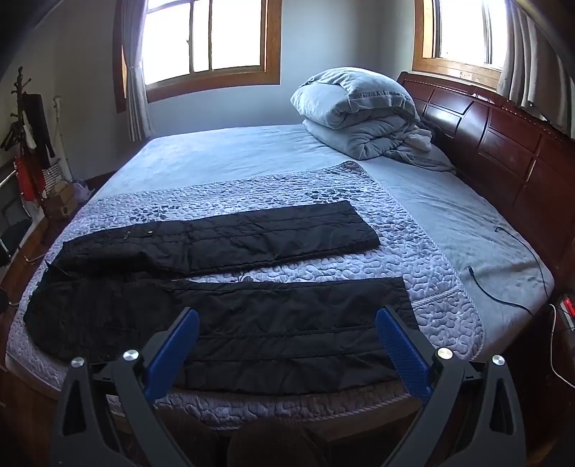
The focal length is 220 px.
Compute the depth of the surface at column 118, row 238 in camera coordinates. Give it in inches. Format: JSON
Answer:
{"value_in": 19.3}
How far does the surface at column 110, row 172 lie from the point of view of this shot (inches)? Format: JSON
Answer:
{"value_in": 73.8}
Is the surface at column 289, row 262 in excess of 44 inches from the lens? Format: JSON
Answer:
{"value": false}
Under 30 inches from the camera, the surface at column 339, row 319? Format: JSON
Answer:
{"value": true}
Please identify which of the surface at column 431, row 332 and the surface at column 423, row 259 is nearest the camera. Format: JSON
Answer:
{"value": "surface at column 431, row 332"}
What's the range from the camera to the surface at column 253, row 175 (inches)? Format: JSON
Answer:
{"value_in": 33.7}
